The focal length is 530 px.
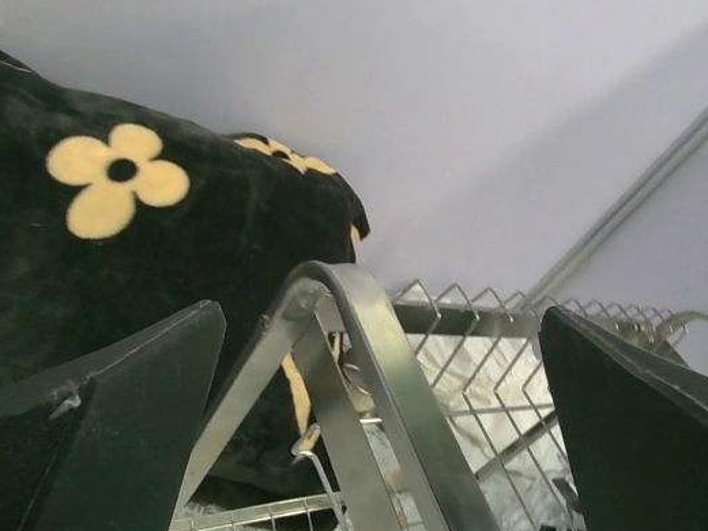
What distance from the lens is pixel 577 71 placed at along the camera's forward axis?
0.727m

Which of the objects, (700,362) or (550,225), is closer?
(700,362)

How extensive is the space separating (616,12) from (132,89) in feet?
2.040

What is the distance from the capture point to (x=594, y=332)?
117mm

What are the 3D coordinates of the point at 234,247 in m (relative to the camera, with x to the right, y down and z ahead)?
(-0.100, -0.016, 0.456)

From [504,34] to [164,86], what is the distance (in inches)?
16.76

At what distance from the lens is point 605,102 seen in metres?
0.778

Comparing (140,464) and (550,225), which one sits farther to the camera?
(550,225)

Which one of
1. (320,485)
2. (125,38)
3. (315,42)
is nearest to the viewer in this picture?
(320,485)

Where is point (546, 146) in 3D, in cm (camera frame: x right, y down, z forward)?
(30.6, -18.9, 81.6)

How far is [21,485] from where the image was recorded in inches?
2.91

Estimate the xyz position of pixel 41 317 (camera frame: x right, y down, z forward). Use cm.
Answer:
(-21.4, 3.6, 37.5)

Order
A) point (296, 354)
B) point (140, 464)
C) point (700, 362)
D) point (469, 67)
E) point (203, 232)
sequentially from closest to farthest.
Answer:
point (140, 464), point (296, 354), point (203, 232), point (469, 67), point (700, 362)

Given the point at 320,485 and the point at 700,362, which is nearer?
the point at 320,485

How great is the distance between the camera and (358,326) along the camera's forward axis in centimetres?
19.1

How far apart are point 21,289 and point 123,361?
0.322 metres

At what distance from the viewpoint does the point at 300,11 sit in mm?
589

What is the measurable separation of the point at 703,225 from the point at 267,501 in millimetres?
783

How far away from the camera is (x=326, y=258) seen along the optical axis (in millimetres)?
543

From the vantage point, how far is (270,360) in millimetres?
248

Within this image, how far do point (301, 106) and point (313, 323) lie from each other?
49.2 cm

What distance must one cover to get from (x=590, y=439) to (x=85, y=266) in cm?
37.0

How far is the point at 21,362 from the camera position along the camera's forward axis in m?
0.375
